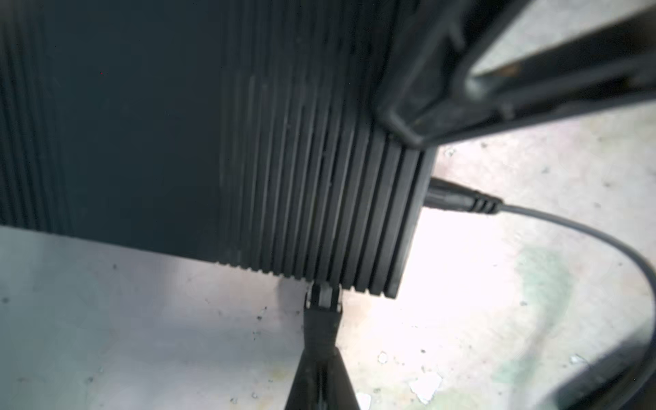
Estimate how far from the lens the surface at (109, 326) is. (Unit: m)
0.100 m

Range to the surface at (421, 354) (m)?
0.100 m

The surface at (203, 296) is how far from the camera (m)?
0.095 m

What is the true 3D distance from the surface at (467, 310) to the surface at (109, 326) (m)?
0.153 m

Is the surface at (170, 310) less than 0.14 m out from the lens? Reply YES or NO.
YES

Is the separation between the surface at (207, 290) and the camera under 0.2 m? Reply YES or NO.
YES

So how far away from us is the surface at (490, 237) in this picture (m)?
0.086 m

